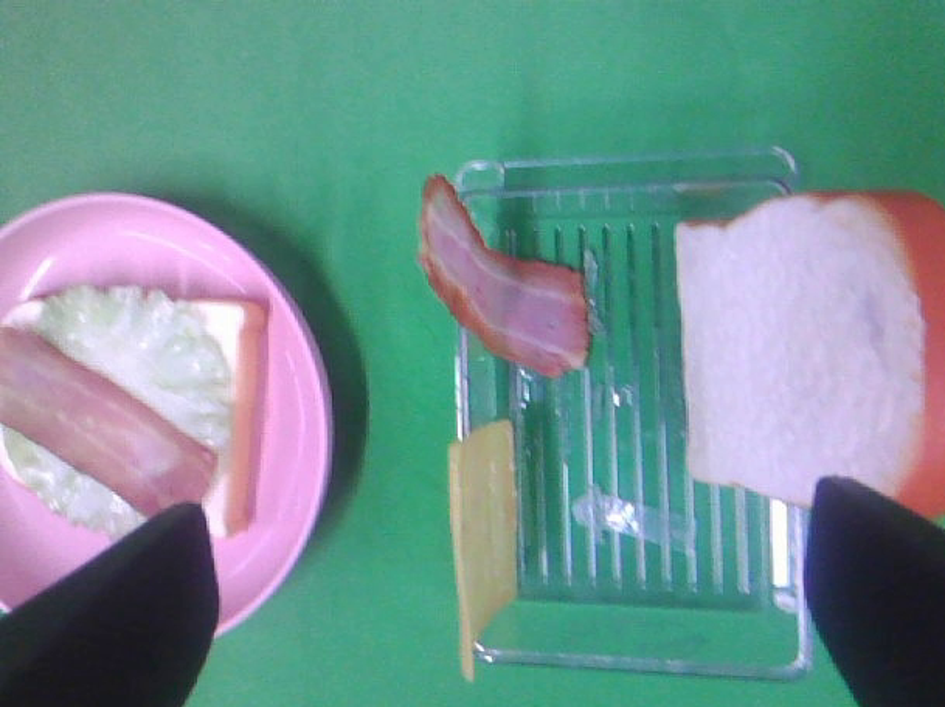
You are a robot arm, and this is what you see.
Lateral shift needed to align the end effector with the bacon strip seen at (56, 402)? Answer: Left: 19.9 centimeters
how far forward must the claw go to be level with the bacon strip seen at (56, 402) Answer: 23.3 centimeters
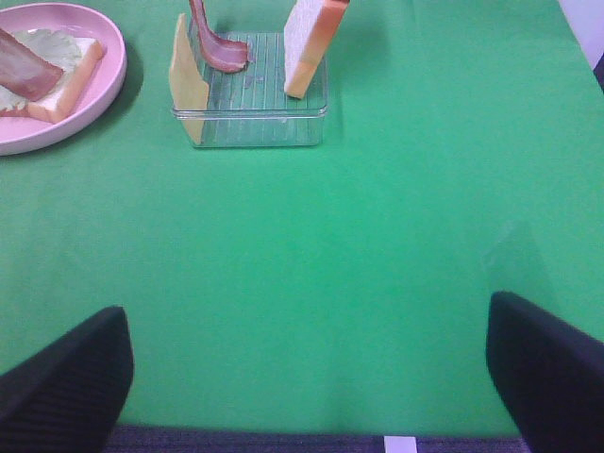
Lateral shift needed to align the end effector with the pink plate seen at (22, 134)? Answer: Left: 25.1 centimeters
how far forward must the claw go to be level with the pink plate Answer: 33.9 centimeters
